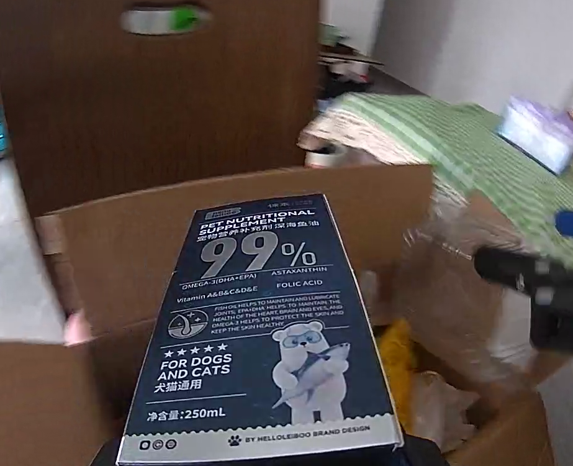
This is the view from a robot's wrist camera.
1. I want the depth gap: how far behind the dark pet supplement carton at 260,325 is pixel 377,48 in cm?
The extra depth of pixel 377,48 over the dark pet supplement carton at 260,325 is 369.3 centimetres.
2. Estimate the extra distance from the camera to pixel 563,187 compared with pixel 208,403. Report lengths in cm.
The depth of pixel 563,187 exceeds that of pixel 208,403 by 28.1 centimetres.
3. Is pixel 498,104 further back in the scene than pixel 405,297?
yes
4. Which has more distance from the camera: pixel 230,400 or pixel 438,64?
Of the pair pixel 438,64 and pixel 230,400, the one farther out is pixel 438,64.
5. Q: distance between pixel 377,48 and the dark pet supplement carton at 260,325 in cm?
Between pixel 377,48 and the dark pet supplement carton at 260,325, the distance is 436.1 centimetres.
